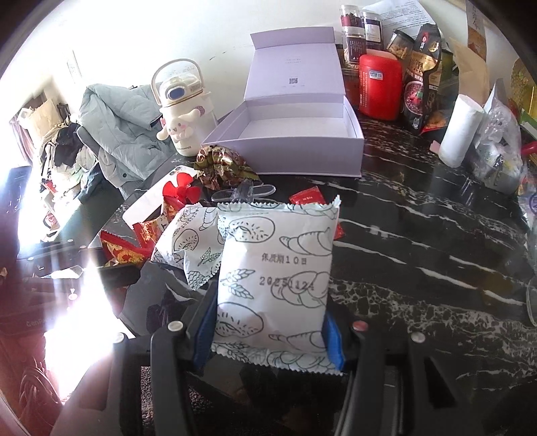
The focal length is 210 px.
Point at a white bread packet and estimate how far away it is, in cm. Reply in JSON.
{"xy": [273, 268], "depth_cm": 9.2}
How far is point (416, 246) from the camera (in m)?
0.177
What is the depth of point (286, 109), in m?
0.396
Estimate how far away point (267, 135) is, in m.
0.367
